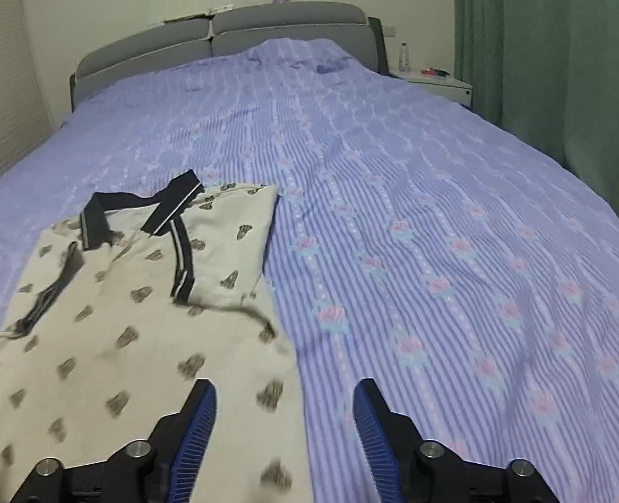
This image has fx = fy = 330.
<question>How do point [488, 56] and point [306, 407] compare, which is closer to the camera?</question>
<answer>Between point [488, 56] and point [306, 407], the one more in the foreground is point [306, 407].</answer>
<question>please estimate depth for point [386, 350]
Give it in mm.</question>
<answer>The distance from the camera to point [386, 350] is 226 millimetres.</answer>
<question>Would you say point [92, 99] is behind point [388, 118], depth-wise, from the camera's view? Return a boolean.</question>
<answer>true</answer>
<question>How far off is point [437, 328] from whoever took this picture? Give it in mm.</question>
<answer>The camera sees point [437, 328] at a depth of 237 millimetres.</answer>
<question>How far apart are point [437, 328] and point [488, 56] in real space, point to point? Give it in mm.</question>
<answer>Going straight from point [437, 328] to point [488, 56] covers 1861 millimetres.</answer>
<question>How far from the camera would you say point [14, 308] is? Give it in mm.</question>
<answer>The distance between the lens and point [14, 308] is 260 millimetres.</answer>
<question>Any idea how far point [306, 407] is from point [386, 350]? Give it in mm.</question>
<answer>The real-world distance between point [306, 407] and point [386, 350] is approximately 72 millimetres.</answer>
